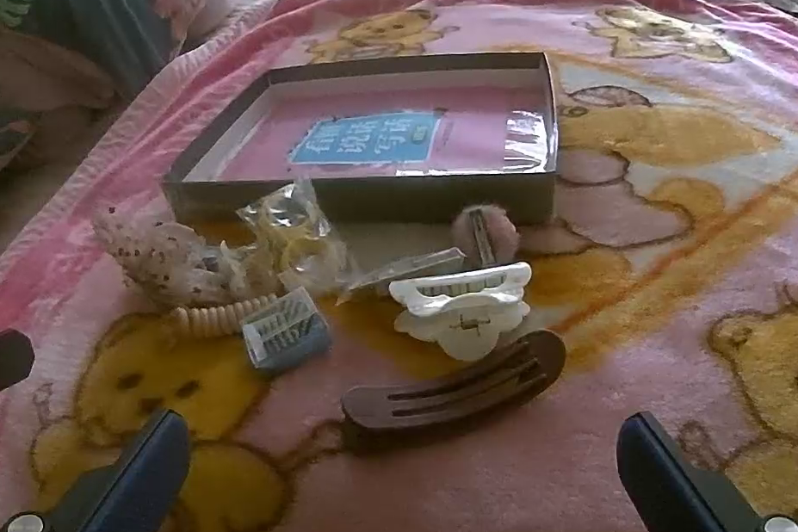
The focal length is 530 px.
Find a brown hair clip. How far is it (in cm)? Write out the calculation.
Location: (451, 393)
Opposite edges: (345, 428), (564, 359)
Size in pixels = sqrt((564 - 345)**2 + (428 - 359)**2) = 230 px
Physical size ~ 10.4 cm
Depth = focal length * physical size / size in pixels = 530 * 10.4 / 230 = 24.0 cm
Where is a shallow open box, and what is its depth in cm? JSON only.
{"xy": [374, 144], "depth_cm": 44.5}
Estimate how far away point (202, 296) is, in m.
0.305
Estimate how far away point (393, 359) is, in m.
0.272
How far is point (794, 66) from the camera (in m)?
0.497
